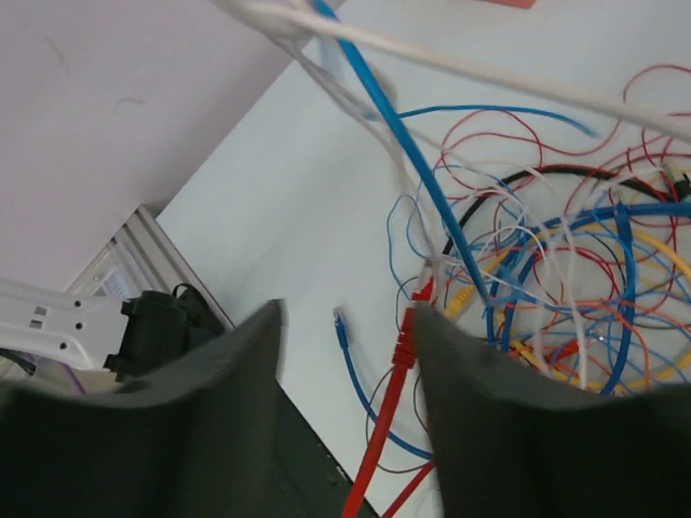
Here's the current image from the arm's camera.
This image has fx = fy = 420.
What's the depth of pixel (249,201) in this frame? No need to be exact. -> About 57 centimeters
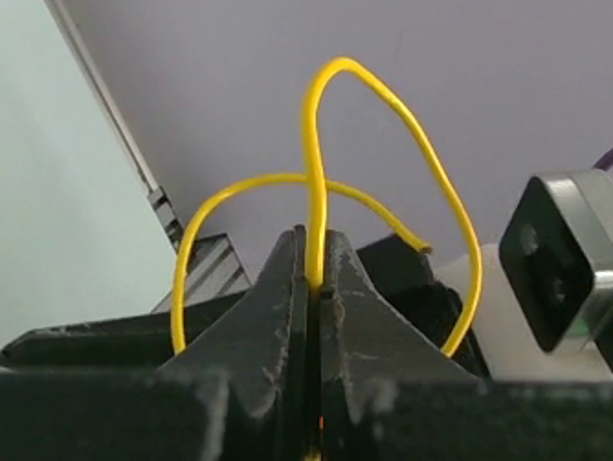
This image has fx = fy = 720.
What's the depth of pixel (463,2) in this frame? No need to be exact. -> About 64 centimeters
